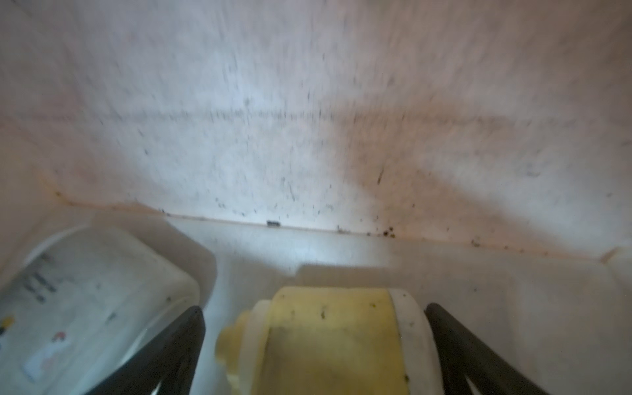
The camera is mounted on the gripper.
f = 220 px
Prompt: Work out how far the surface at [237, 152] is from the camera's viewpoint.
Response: Approx. 127 mm

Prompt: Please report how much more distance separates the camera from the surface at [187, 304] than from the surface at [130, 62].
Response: Approx. 25 mm

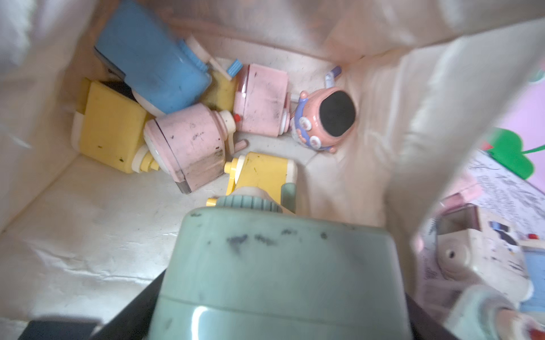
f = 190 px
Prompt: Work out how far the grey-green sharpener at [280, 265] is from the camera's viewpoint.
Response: Approx. 57 mm

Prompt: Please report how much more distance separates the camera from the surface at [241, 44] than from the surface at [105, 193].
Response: Approx. 49 mm

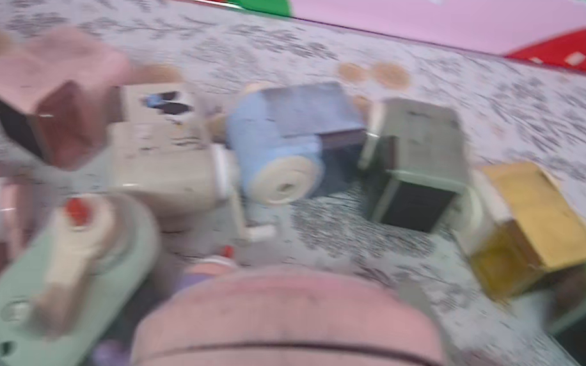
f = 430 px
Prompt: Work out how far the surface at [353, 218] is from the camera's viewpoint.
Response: Approx. 320 mm

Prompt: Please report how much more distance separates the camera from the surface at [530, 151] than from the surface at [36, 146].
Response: Approx. 119 mm

